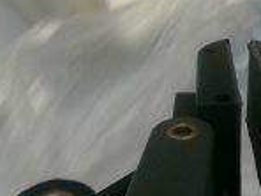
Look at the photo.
Q1. Work out whether pixel (37, 94) or pixel (166, 189) is the more distant one. Format: JSON
A1. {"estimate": "pixel (37, 94)"}

Q2. What is the distance between pixel (37, 94) and pixel (25, 38), measured point to point? Give it in cm. Format: JSON
A2. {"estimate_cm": 4.6}

Q3. How much is the distance from pixel (155, 166) to pixel (214, 90)? Give it in cm. Format: JSON
A3. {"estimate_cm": 2.8}

Q4. Pixel (25, 38) and pixel (155, 166): which of them is farther from the lens? Format: JSON
A4. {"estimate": "pixel (25, 38)"}

Q5. Please report the distance between the lens and pixel (0, 101). Give it in cm. Format: JSON
A5. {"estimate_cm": 26.7}

